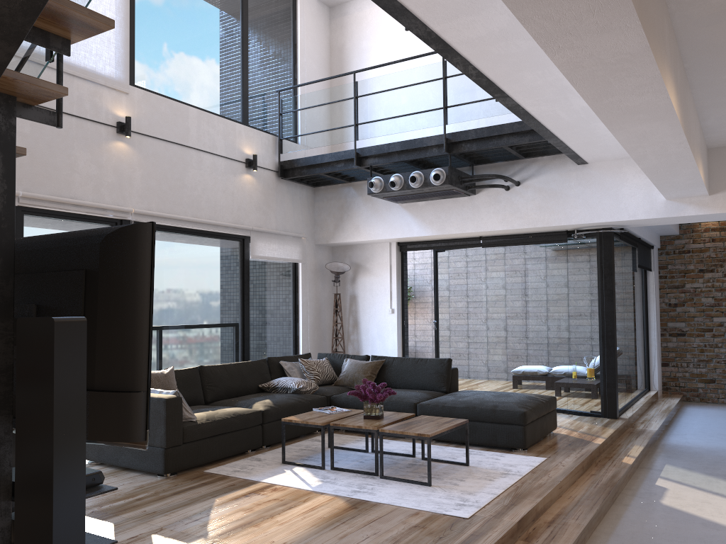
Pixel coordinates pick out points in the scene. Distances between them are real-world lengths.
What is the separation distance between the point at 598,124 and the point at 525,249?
107 inches

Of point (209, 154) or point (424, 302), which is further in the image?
point (424, 302)

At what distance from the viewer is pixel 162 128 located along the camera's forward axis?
20.1ft

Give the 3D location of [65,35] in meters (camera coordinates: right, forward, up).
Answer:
(-1.05, 2.22, 0.87)

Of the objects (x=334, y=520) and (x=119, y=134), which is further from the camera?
(x=119, y=134)

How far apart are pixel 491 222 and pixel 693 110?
2.78 metres

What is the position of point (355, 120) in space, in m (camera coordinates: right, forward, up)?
(-0.08, 6.99, 1.79)

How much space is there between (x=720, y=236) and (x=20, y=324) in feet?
31.4

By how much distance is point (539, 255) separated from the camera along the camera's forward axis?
7.46 meters

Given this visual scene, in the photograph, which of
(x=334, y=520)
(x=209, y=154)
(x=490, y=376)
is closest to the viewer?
(x=334, y=520)

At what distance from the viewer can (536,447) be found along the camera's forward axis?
5.40 metres

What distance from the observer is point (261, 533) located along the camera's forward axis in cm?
341

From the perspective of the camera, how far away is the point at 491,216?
6952 mm

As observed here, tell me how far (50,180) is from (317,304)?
3.84 meters

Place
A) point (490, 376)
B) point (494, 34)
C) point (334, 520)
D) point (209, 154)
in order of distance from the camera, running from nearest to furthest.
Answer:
point (494, 34) → point (334, 520) → point (209, 154) → point (490, 376)

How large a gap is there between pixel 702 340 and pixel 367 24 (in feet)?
21.2

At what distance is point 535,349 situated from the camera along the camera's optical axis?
7.47 meters

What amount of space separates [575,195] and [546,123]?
5.54 ft

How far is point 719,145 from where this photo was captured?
5.76 metres

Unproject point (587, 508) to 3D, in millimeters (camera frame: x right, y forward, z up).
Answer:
(1455, 4075, -1470)

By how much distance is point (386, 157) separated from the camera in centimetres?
690

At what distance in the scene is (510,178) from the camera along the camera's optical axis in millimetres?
6579

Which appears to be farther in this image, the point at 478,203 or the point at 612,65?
the point at 478,203
